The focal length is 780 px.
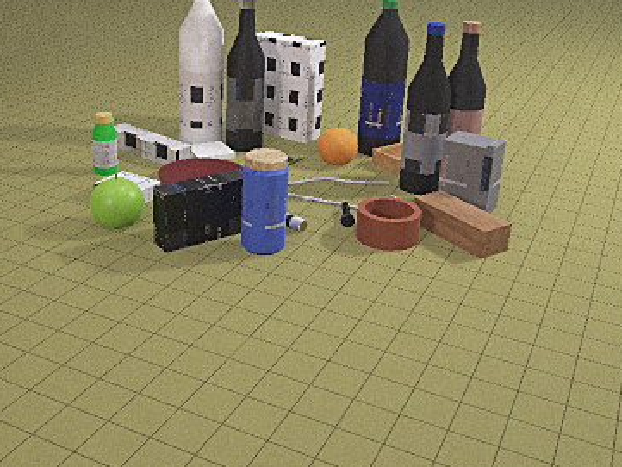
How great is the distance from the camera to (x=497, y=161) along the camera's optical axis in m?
1.308

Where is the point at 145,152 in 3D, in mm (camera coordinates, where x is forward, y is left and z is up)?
(1498, 320, 160)

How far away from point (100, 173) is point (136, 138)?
0.125m

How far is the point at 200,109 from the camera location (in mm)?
1547

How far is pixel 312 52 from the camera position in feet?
5.113

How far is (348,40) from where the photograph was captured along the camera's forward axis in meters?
2.667

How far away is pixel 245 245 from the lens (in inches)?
45.78

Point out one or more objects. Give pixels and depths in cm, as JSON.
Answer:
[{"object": "bottle", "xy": [104, 145], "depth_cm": 138.8}, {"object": "jar", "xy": [264, 200], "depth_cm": 112.0}, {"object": "box", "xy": [152, 145], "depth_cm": 147.9}]

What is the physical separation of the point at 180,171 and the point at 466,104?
20.85 inches

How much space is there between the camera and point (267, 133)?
1.677 m

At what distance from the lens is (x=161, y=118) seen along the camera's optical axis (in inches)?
68.75

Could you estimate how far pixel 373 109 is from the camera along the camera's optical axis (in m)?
1.542

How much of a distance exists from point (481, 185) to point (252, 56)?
510 mm

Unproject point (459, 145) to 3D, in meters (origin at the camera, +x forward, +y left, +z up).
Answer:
(1.304, -0.246, 0.150)
